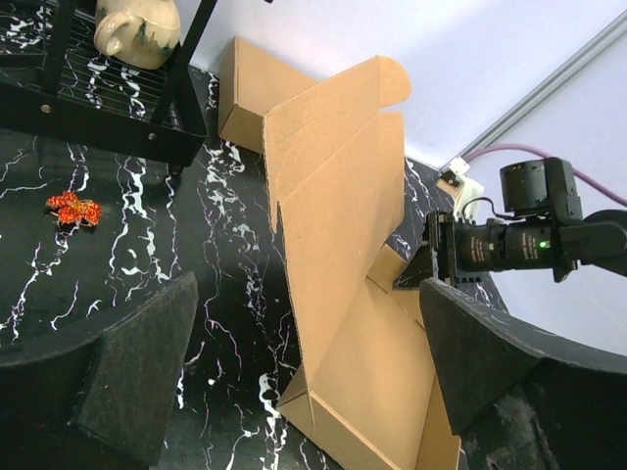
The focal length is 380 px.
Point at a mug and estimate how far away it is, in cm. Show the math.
Position in the image: (138, 31)
Edge pixels: (94, 34), (179, 34)
Size in pixels = 179 - 94 = 85 px
Real size ≈ 10.9 cm
Distance from the camera = focal length × real size / size in pixels = 380 × 10.9 / 85 = 48.7 cm
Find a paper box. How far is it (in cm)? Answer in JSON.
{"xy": [258, 82], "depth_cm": 58.0}
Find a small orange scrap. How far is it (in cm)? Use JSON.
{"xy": [66, 206], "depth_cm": 36.1}
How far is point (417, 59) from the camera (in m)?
0.73
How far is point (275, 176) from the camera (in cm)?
22.4
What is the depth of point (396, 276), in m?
0.56
